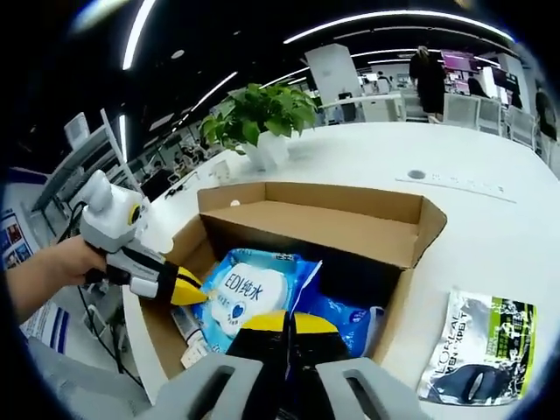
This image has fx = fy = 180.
**Give the 3D distance separating point [348, 91] and point [199, 111]. (Unit: m) Reply in plain English.**
Somewhere around 4.70 m.

**I'm wondering how far point [218, 173] is from point [151, 154]. (Unit: m) Reply in plain English.**
They're about 6.15 m apart.

**Could you estimate how far point [182, 278] is from the camera (m)? Reply in plain English.**
Depth: 0.20 m.

**Distance of point [199, 111] from the lens (m)? Reply in plain English.**
The depth is 4.81 m.

**Please give distance of point [236, 85] from point [145, 160]. (Unit: m) Reply in plain English.**
It comes to 3.82 m.

**Determine whether point [236, 85] is located at a distance greater than 2 m from the camera.**
yes

